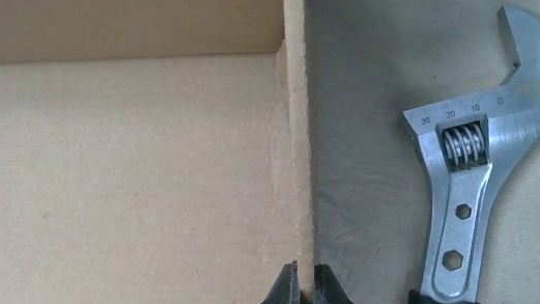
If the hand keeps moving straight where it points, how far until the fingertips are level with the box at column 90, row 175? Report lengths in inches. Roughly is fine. I'd say 2 in.
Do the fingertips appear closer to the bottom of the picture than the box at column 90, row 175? Yes.
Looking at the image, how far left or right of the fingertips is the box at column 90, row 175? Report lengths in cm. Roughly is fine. For the box at column 90, row 175: 10 cm left.
